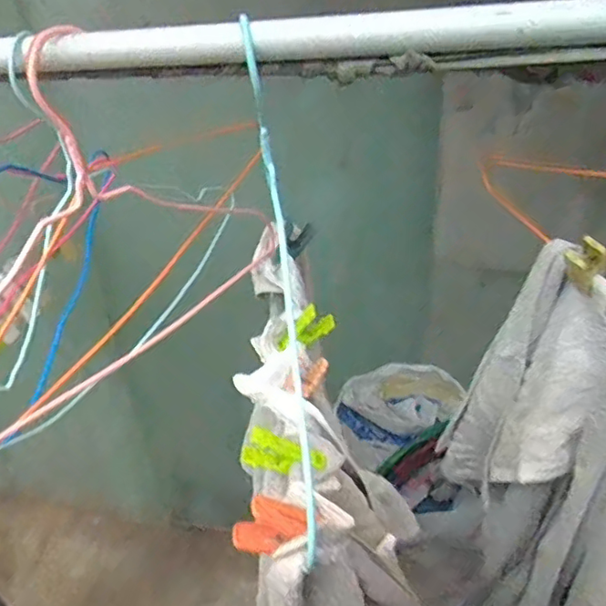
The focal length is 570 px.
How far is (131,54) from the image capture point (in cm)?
36.2

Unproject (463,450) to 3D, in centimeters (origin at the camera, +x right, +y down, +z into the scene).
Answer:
(19.1, 17.6, 67.9)

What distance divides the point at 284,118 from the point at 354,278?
0.343 meters

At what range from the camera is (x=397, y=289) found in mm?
1113

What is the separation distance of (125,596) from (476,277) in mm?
1242

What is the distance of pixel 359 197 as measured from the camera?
103.0 cm

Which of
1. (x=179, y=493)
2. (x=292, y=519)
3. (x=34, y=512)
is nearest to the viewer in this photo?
(x=292, y=519)

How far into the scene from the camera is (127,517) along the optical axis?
1.627 meters

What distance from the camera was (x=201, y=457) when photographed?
141.1 cm

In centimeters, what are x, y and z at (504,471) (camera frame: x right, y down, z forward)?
(21.1, 17.6, 59.6)

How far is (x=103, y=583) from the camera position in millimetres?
1546

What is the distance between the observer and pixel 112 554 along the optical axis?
159.3cm

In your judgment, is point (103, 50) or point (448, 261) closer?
point (103, 50)

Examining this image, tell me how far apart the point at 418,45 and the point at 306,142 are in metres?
0.697

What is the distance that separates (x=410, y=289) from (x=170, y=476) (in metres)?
0.840

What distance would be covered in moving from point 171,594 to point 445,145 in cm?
130.3

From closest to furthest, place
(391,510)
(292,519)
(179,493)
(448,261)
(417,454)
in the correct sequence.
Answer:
(292,519) < (391,510) < (417,454) < (448,261) < (179,493)

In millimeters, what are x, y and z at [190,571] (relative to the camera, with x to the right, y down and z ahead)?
(-301, 717, 1526)

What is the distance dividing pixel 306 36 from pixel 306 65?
0.054 feet

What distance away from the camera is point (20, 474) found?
5.371 feet

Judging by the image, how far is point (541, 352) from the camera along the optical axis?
0.514 metres

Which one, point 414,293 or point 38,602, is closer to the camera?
point 414,293

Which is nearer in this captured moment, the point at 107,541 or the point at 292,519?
the point at 292,519
